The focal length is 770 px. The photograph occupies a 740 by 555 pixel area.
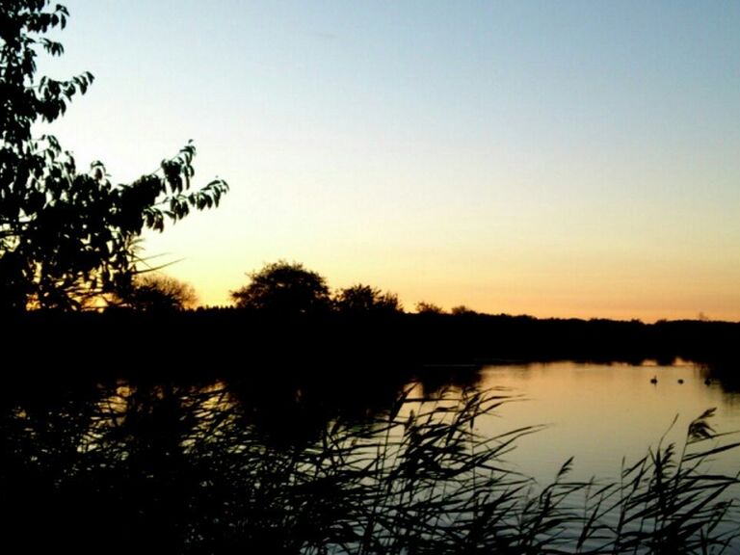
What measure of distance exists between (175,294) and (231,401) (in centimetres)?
159

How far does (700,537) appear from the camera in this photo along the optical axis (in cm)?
721

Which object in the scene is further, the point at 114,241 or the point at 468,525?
the point at 114,241

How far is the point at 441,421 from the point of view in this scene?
7630 millimetres

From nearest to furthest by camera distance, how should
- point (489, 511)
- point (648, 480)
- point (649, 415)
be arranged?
point (489, 511) < point (648, 480) < point (649, 415)

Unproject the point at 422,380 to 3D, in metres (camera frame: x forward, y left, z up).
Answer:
(8.35, -0.57, -1.11)

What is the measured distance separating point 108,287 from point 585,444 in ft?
112

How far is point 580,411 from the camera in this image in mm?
53270

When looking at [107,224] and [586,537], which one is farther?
[107,224]

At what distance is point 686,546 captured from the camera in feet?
24.0

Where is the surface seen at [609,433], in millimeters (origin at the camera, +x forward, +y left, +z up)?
(42865, -13143, -8560)

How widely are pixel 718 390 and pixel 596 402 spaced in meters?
19.1

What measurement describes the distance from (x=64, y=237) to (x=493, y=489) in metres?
5.42

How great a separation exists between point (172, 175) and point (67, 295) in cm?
231

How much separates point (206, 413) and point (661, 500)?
452 centimetres

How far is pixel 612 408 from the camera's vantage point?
186ft

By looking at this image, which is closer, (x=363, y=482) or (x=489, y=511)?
(x=489, y=511)

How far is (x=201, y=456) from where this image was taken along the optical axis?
25.2 ft

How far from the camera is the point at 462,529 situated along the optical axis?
6.75 meters

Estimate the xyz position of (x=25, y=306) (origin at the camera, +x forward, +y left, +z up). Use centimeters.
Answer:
(699, 319, -27)

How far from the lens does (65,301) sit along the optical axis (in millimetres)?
7290

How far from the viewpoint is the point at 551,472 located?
30399 millimetres

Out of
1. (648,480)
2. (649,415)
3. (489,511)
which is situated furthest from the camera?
(649,415)
